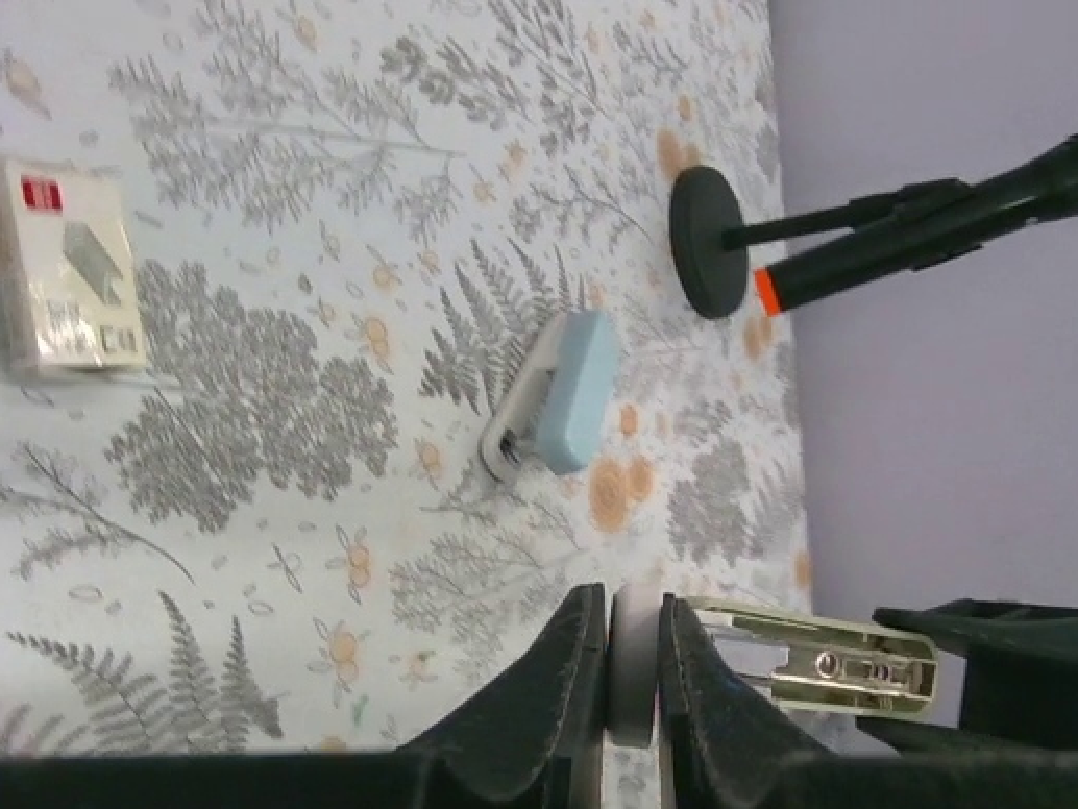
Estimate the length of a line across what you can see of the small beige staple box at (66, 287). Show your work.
True size ≈ 5.5 cm
Edge pixels: (48, 165), (79, 369)
Size in the image = sqrt((79 - 48)^2 + (369 - 165)^2) = 206 px
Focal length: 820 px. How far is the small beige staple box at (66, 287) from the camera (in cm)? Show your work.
Depth = focal length * true size / size in the image = 820 * 5.5 / 206 = 21.9 cm
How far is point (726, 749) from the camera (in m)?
0.08
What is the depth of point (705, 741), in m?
0.08
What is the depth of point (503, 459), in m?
0.41
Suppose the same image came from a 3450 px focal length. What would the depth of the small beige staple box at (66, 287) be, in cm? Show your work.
Depth = focal length * true size / size in the image = 3450 * 5.5 / 206 = 92.1 cm
